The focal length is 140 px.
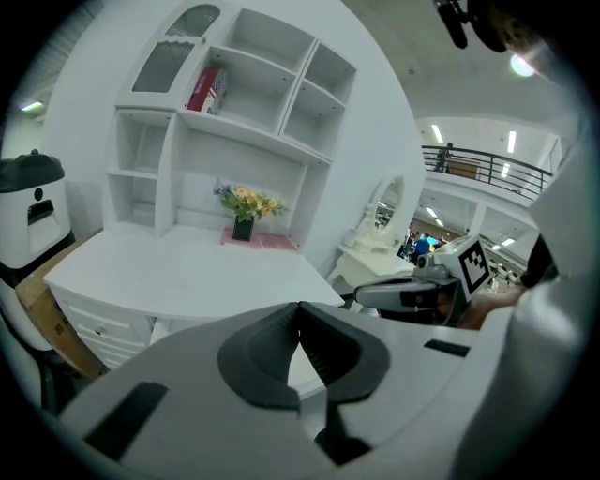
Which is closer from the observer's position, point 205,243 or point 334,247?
point 205,243

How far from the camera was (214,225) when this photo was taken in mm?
732

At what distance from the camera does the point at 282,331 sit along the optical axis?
0.08m

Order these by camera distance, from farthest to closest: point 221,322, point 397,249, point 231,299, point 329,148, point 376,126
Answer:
point 397,249 → point 376,126 → point 329,148 → point 231,299 → point 221,322

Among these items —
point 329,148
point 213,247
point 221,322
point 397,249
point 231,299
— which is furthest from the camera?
point 397,249

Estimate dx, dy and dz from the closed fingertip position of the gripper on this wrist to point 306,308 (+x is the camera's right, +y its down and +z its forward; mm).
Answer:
(-3, -1, -15)

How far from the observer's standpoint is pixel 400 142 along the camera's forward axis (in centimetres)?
112.8

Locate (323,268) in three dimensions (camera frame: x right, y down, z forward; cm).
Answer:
(23.5, 29.8, 129.1)

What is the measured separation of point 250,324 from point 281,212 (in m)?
0.58

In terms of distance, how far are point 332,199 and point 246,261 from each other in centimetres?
76.4

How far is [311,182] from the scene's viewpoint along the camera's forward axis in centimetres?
78.8

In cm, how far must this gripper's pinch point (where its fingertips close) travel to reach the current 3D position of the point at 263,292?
35.6

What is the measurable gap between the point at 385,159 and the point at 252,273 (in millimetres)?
1454

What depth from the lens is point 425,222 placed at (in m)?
4.05

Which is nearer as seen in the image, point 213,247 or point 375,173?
point 213,247

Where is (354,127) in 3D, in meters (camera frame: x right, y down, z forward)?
(0.420, -0.817, 0.865)

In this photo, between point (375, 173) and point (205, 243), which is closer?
point (205, 243)

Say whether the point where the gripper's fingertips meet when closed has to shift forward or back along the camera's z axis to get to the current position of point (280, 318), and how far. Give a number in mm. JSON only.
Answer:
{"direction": "back", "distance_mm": 27}

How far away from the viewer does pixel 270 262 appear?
2.016 ft

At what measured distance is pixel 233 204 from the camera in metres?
0.65

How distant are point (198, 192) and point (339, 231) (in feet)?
3.47

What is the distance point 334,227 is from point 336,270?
1.322ft

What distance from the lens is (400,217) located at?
5.090ft

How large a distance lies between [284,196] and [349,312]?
85.1 centimetres

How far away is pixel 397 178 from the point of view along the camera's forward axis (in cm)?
120.5

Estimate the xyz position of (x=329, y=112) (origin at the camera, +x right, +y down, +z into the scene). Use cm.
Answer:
(17.3, -70.3, 63.4)

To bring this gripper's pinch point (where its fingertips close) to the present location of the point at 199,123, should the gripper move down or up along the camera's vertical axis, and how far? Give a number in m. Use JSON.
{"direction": "up", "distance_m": 0.532}
